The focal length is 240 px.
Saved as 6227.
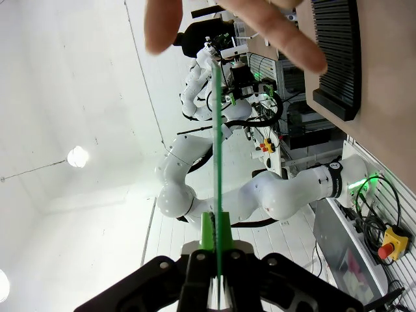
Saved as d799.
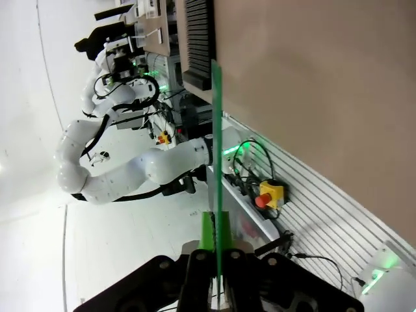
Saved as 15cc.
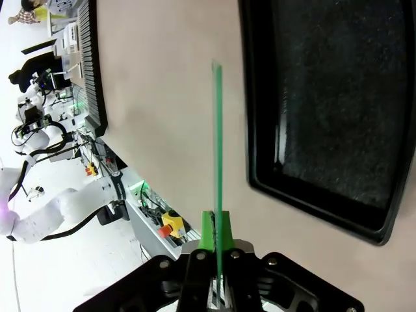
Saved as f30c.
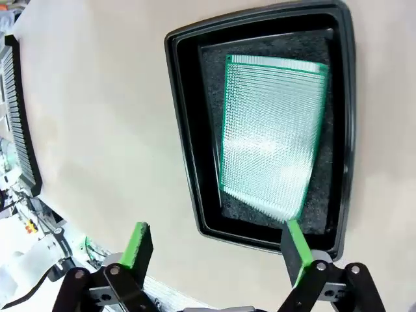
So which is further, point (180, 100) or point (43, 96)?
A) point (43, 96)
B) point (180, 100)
A
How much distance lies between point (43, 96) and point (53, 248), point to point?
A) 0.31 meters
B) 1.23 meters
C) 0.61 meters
C
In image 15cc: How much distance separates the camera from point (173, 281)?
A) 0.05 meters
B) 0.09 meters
B
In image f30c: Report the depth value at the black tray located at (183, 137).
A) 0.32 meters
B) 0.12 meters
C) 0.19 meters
C
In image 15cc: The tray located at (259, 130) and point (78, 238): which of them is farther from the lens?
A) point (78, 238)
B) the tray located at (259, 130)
A
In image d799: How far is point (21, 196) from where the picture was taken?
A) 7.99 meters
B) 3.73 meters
B
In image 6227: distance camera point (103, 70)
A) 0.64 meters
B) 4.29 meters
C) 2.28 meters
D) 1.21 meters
B
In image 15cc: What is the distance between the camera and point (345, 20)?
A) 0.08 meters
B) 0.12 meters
B
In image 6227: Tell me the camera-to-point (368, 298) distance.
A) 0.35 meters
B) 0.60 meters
B
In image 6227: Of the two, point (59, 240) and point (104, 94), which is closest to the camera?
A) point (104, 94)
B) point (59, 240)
B
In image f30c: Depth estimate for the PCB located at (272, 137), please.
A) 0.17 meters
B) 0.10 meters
A
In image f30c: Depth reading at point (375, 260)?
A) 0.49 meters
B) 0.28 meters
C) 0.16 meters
C
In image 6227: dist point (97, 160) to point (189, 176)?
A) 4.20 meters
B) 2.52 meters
B
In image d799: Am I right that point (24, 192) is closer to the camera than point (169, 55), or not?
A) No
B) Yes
A
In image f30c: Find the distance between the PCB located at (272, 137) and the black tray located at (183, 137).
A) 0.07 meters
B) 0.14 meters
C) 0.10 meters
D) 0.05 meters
A
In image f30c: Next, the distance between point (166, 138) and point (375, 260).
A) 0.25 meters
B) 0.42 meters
A
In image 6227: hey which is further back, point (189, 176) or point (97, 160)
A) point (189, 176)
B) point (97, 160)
B
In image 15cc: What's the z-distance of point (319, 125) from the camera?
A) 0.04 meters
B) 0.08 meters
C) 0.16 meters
C
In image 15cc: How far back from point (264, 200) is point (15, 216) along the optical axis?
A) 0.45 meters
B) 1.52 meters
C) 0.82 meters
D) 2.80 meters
A
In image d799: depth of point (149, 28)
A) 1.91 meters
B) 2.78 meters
A
